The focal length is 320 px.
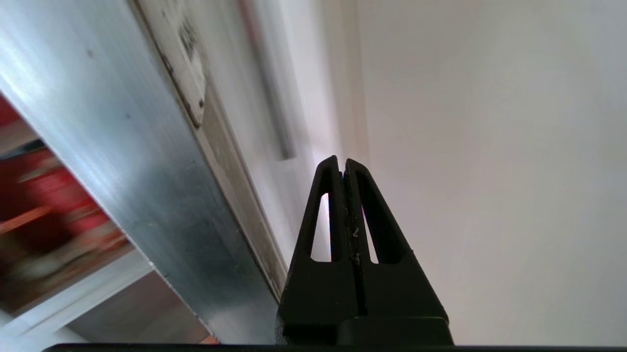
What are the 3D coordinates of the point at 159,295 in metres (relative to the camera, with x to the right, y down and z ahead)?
(-0.338, 0.265, 0.702)

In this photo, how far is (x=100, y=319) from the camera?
0.64 m

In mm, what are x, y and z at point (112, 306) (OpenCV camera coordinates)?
(-408, 267, 644)

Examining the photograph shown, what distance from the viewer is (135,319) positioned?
2.267 feet

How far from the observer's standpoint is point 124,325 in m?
0.68

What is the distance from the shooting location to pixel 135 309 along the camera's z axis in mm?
681

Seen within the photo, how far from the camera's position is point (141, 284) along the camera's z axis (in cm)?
66.3

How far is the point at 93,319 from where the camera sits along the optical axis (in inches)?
24.82

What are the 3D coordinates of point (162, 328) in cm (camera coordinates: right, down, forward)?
(-35.3, 36.0, 74.7)

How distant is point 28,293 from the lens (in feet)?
1.90

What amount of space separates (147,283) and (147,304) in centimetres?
6.0

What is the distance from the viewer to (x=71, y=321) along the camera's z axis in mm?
605

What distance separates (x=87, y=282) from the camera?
0.59 meters
